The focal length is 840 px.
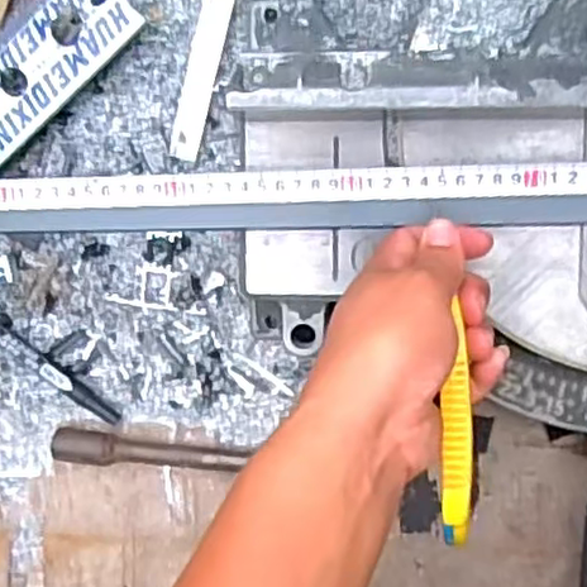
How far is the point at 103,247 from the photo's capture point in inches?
23.49

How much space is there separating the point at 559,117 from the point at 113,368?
13.55 inches

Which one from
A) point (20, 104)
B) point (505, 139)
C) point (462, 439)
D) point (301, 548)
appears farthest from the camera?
point (20, 104)

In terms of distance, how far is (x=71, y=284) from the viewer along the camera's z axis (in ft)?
1.973

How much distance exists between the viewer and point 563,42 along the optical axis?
1.464ft

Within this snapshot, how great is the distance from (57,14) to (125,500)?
337 mm

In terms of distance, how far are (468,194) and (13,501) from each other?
1.298ft

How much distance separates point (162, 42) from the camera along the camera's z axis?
0.576 m

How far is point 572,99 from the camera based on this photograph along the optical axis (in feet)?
1.358

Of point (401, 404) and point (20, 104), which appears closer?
point (401, 404)

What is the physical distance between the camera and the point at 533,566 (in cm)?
58.0

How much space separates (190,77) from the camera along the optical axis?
57.5 cm

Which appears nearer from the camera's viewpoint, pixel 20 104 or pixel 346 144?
pixel 346 144

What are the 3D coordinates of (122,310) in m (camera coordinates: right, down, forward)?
(-0.121, 0.012, 0.599)

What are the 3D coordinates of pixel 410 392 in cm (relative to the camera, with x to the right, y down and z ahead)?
(5.0, 4.3, 36.2)

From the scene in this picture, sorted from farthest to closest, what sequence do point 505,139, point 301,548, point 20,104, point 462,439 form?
point 20,104 → point 505,139 → point 462,439 → point 301,548

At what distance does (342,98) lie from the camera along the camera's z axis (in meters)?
0.428

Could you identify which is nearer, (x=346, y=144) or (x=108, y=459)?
(x=346, y=144)

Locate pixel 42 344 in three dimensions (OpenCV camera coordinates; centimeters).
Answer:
(-17.8, 3.6, 60.3)

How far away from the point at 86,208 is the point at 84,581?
0.945 feet

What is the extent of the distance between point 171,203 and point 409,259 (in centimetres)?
14.0

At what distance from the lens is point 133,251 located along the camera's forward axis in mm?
592

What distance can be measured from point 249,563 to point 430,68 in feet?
0.893
